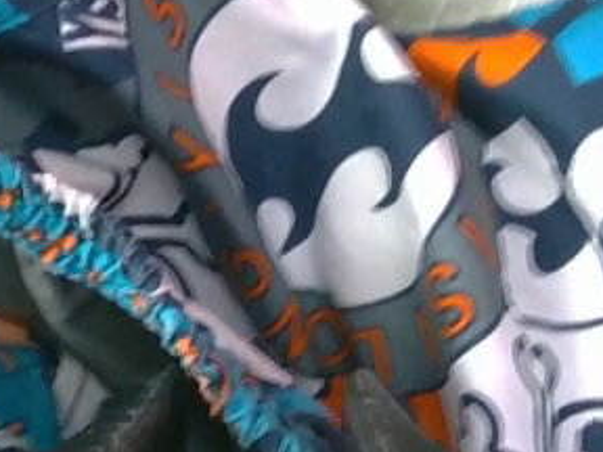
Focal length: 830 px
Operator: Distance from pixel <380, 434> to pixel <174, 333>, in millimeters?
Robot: 37 mm.
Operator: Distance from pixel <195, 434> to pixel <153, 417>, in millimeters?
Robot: 27 mm.
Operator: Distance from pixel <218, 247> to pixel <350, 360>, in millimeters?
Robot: 43 mm.
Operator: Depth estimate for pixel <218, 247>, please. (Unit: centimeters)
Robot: 19 cm.
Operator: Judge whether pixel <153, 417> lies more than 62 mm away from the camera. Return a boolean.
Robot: True
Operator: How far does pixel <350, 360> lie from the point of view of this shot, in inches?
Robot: 8 in.
